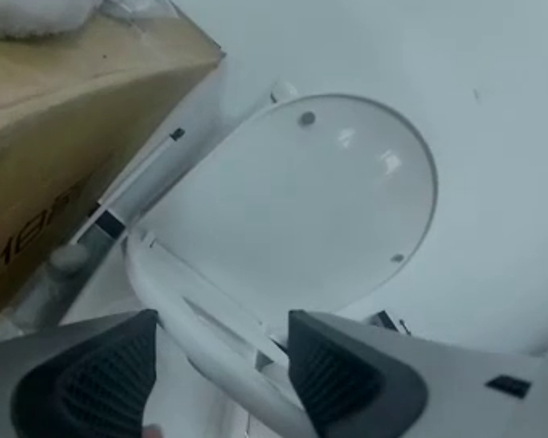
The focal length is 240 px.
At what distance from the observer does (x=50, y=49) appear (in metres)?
0.09

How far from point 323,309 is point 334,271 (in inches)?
3.92

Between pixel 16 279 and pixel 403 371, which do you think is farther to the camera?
pixel 16 279

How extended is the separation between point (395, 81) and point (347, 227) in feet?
1.06

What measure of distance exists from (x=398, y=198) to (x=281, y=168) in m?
0.17

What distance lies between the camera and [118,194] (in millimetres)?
585

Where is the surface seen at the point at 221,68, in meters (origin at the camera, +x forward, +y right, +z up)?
(0.416, -0.093, 0.295)

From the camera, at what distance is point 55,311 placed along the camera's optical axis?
1.525 ft

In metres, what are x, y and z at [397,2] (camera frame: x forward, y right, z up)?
(0.341, 0.248, 0.383)

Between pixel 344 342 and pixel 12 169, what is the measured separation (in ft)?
0.59

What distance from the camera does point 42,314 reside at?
1.414 ft

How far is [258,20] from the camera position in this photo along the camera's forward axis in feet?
1.18

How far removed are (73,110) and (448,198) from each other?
2.538 feet

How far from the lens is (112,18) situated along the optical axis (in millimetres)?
157

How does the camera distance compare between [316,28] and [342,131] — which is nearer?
[342,131]

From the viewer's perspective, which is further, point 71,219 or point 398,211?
point 71,219

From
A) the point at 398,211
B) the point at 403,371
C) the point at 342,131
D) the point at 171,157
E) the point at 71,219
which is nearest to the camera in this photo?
the point at 403,371

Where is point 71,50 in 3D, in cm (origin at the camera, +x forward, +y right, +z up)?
(10.0, -12.5, 10.9)

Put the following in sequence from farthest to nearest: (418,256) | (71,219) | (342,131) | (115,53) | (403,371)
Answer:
(418,256) > (71,219) > (342,131) > (115,53) > (403,371)

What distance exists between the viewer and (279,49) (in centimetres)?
39.5

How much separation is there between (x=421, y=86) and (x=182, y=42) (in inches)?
18.07

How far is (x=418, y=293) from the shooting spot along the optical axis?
85.8cm

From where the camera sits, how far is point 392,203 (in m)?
0.34
